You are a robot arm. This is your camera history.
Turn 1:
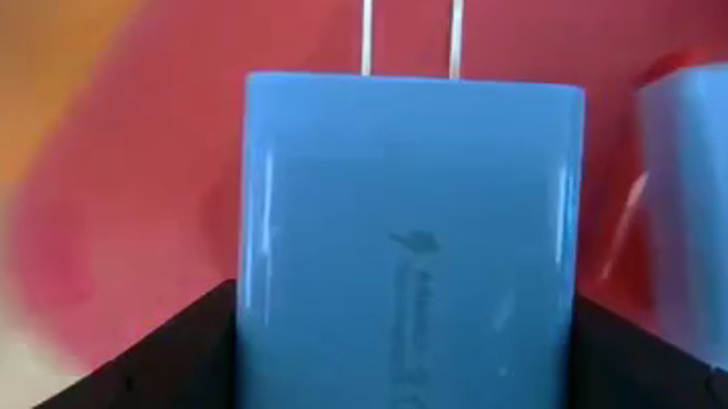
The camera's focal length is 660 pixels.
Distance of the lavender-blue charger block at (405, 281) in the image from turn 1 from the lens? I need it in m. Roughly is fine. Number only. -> 0.09
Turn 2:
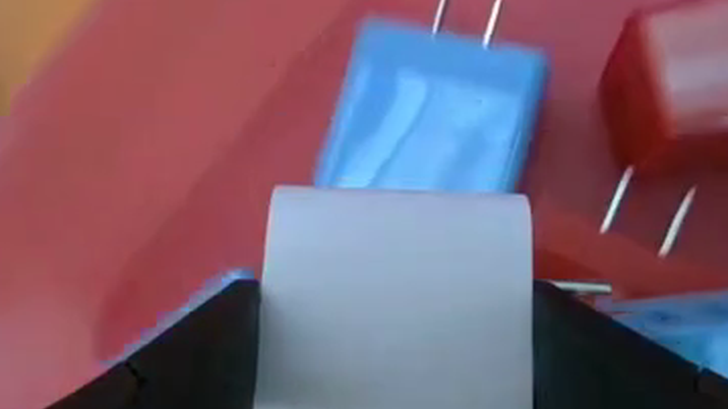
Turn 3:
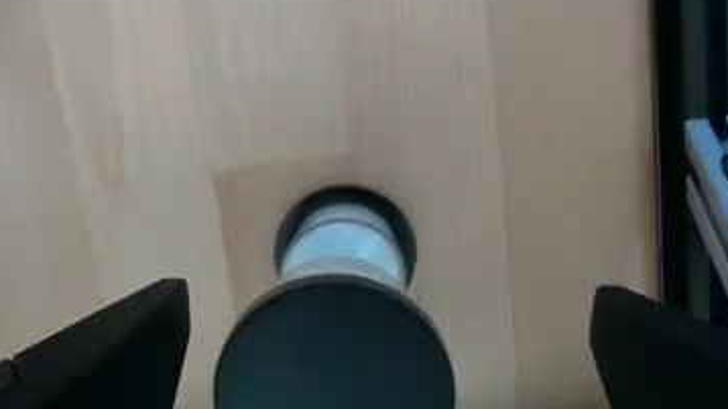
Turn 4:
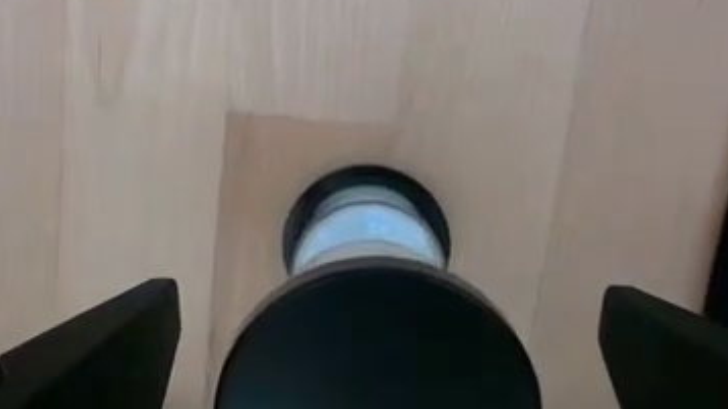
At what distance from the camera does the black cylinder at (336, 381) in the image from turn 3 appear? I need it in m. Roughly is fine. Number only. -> 0.12
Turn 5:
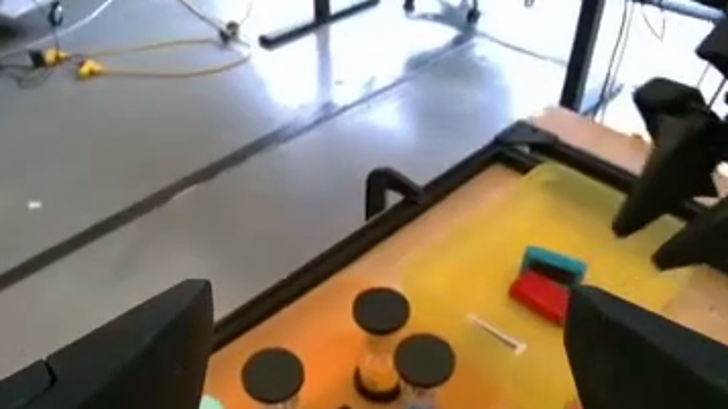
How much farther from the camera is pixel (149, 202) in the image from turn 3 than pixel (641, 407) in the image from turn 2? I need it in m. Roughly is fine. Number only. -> 0.15
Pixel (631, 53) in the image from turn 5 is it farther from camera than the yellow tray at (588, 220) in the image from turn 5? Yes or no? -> yes
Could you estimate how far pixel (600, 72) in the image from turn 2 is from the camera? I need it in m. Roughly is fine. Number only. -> 0.17
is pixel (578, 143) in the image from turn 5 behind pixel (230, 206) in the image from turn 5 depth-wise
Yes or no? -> no
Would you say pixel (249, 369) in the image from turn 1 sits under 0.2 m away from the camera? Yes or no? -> yes
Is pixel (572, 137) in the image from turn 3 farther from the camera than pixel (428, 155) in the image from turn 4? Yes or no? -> yes
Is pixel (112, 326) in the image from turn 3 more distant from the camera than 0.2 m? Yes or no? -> no
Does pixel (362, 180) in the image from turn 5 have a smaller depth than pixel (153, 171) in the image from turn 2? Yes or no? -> no
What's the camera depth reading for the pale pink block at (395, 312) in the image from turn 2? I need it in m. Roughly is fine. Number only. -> 0.11
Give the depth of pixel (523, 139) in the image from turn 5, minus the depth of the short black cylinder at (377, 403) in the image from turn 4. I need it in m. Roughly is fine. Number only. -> 0.79
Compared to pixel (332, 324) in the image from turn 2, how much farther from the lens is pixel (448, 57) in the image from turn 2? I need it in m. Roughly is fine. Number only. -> 0.05
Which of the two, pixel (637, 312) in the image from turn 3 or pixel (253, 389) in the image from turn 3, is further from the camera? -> pixel (253, 389) in the image from turn 3
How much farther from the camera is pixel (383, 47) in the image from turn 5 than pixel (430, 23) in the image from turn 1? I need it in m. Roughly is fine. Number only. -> 2.92
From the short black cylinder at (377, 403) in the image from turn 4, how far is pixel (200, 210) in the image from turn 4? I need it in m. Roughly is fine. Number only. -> 0.11
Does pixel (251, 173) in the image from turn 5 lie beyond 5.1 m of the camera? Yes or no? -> no
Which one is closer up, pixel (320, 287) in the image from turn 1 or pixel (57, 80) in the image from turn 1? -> pixel (320, 287) in the image from turn 1
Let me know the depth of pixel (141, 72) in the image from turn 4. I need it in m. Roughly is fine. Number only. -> 0.18
